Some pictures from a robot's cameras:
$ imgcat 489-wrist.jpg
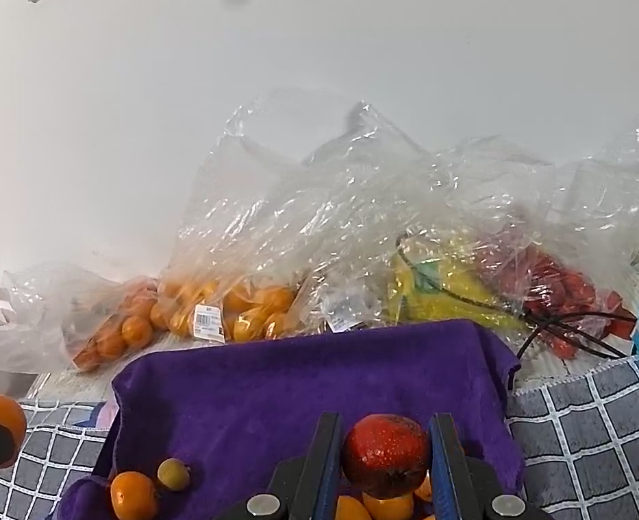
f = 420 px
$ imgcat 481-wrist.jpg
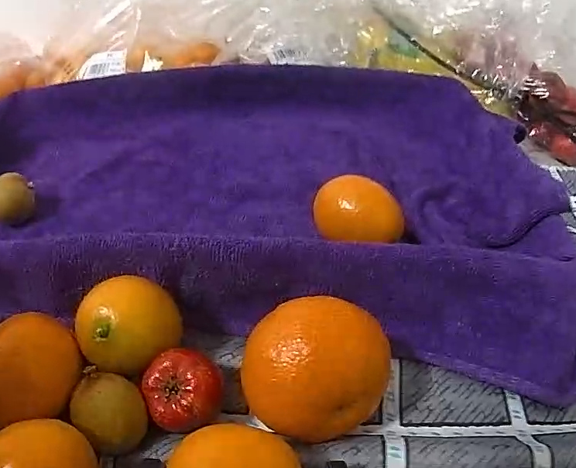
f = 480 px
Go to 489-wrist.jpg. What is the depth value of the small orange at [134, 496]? Approx. 262 mm.
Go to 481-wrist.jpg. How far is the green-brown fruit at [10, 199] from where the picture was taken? Approx. 213 mm.
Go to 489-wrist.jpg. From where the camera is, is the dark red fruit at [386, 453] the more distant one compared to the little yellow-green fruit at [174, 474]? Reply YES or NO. NO.
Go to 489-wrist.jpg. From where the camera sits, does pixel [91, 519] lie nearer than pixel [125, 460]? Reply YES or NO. YES.
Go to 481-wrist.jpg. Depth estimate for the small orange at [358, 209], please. Approx. 183 mm.
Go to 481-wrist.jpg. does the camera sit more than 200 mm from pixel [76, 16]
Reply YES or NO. YES.
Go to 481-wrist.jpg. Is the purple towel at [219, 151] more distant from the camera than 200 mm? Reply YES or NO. YES.
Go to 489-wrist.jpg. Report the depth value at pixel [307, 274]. Approx. 432 mm.
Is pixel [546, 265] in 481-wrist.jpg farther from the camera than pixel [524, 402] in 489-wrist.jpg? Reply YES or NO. NO.
